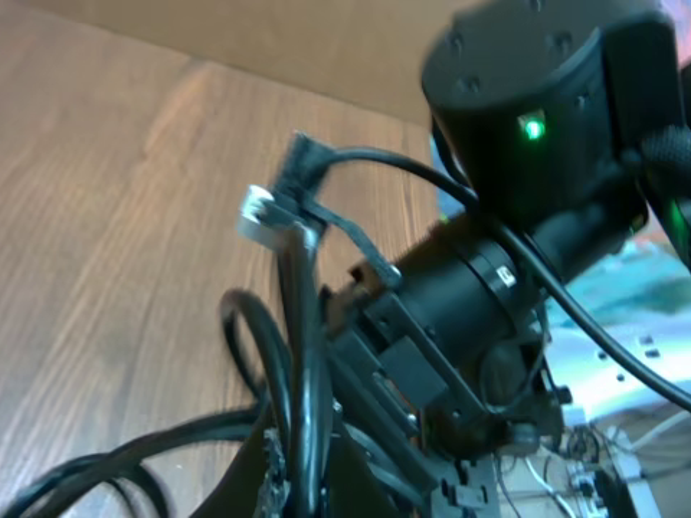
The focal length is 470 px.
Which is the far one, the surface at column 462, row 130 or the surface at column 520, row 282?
the surface at column 520, row 282
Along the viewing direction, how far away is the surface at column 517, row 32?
roughly 0.159 m
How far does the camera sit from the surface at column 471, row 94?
roughly 0.155 m
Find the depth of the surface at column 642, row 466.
roughly 1.513 m
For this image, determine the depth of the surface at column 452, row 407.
roughly 0.183 m
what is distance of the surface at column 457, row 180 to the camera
roughly 0.205 m
